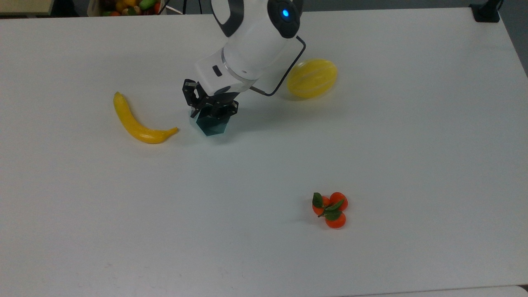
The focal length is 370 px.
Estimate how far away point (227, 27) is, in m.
0.625
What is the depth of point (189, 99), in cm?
78.6
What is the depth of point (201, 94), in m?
0.769
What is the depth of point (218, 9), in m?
0.628
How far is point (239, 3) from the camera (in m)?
0.603
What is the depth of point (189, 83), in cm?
76.2
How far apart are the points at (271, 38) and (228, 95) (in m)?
0.178
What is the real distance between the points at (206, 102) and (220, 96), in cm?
6.7
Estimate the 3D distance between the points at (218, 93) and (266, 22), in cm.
19.8
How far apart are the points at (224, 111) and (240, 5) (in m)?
0.264
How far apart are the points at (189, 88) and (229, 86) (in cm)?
13.6
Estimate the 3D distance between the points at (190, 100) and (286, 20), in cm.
30.2
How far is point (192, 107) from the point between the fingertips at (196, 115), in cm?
2.9
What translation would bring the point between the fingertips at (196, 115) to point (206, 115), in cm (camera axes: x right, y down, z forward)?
2.7, 0.1, -1.8
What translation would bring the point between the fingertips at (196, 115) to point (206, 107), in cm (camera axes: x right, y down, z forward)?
2.9, -1.5, -2.9
